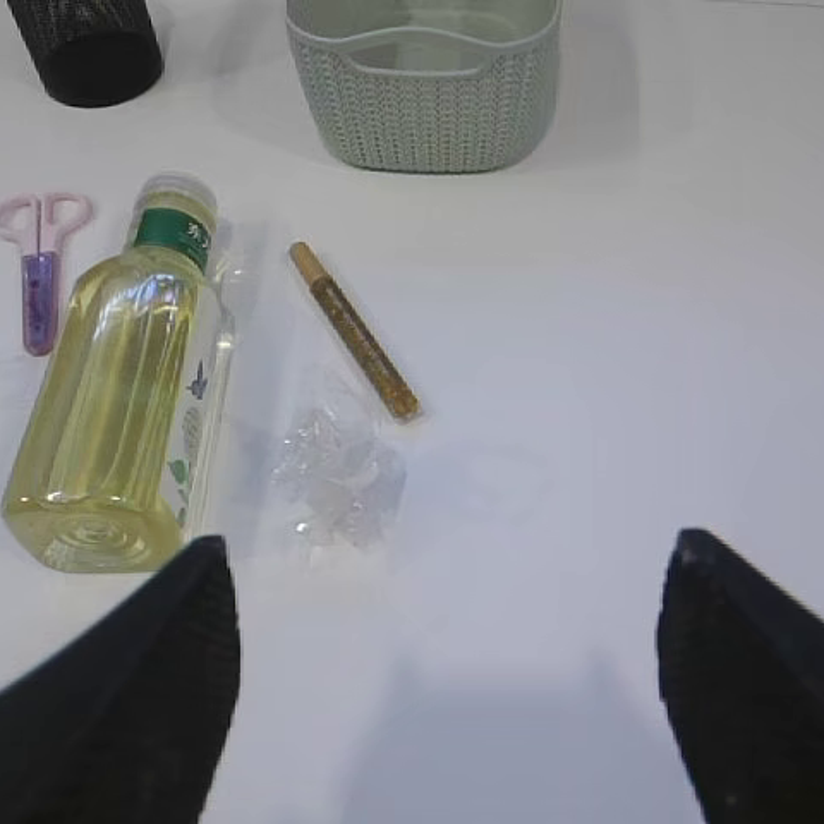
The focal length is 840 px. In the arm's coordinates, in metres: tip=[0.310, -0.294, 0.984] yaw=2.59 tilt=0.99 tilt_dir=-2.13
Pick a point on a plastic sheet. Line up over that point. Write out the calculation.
Plastic sheet: pixel (340, 478)
Where the gripper would land: (428, 773)
Gap right in the image ≈ -0.040 m
Gap up in the image ≈ 0.124 m
Image right, in the arm's axes = (cos(yaw), sin(yaw)) = (cos(2.59), sin(2.59)) = (-0.852, 0.524)
Image up, in the arm's axes = (-sin(yaw), cos(yaw)) = (-0.524, -0.852)
Move = gap right × image right + gap up × image up = -0.040 × (-0.852, 0.524) + 0.124 × (-0.524, -0.852) = (-0.031, -0.127) m
New position = tip + move = (0.310, -0.294) + (-0.031, -0.127) = (0.279, -0.421) m
Distance to move = √((-0.031)² + (-0.127)²) = 0.131 m
Lined up before moving (within 0.02 m)? 0.131 ≥ 0.02, so no
